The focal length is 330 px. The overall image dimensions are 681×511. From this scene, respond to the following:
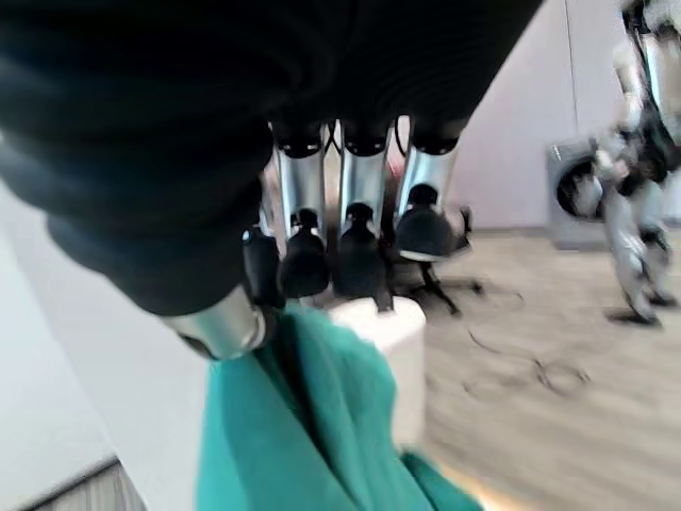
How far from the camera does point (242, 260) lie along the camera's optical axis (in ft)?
0.250

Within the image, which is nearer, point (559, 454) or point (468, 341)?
point (559, 454)

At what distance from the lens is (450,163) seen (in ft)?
0.353

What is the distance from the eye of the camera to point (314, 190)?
0.385 ft

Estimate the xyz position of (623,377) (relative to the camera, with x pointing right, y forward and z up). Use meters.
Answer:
(1.020, 1.145, -0.361)

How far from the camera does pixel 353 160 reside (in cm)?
11.2

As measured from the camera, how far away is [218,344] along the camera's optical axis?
8.7 cm

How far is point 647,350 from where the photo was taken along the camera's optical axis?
123.1 cm

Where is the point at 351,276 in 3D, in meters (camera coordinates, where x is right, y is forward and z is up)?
(0.010, 0.117, -0.002)

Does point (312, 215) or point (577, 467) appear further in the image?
point (577, 467)

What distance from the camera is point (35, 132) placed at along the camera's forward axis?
4.5 centimetres

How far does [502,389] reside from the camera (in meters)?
1.247

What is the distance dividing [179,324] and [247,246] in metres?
0.051

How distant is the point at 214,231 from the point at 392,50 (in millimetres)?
47

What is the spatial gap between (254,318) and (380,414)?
7.7 cm

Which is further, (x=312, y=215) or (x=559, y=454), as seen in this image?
(x=559, y=454)

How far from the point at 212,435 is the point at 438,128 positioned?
0.357ft
